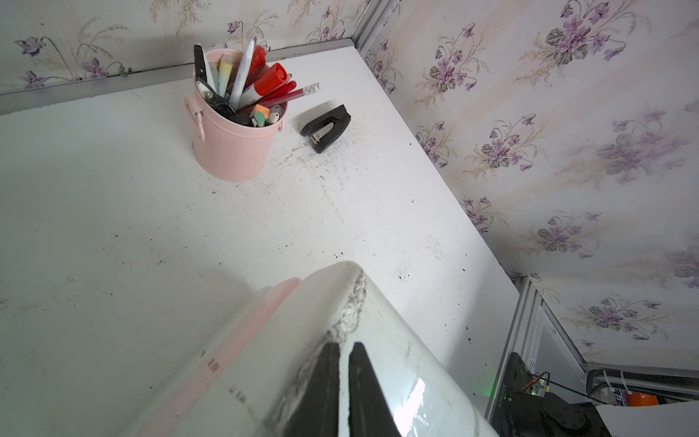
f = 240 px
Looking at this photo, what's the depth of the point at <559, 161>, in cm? 51.2 centimetres.
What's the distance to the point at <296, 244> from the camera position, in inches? About 14.0 inches from the camera.
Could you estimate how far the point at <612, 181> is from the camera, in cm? I'd estimate 47.4 centimetres.
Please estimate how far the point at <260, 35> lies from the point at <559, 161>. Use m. The distance is about 0.634 metres.
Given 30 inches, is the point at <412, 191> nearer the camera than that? yes
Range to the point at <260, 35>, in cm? About 43.6 centimetres from the camera.
